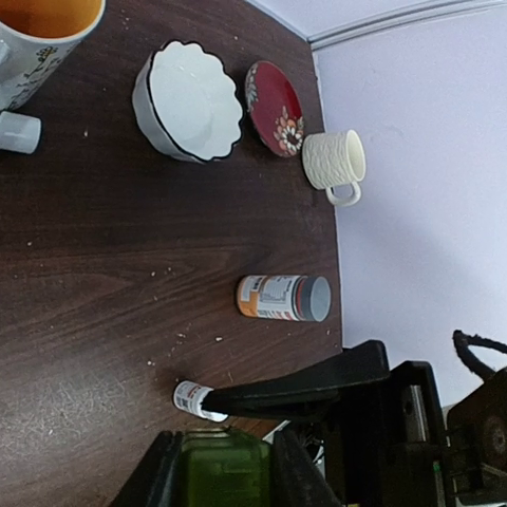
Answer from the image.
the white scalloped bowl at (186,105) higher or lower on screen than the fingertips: higher
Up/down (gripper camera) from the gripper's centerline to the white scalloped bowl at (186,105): up
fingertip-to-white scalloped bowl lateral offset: 46 mm left
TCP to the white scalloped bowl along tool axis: 351 mm
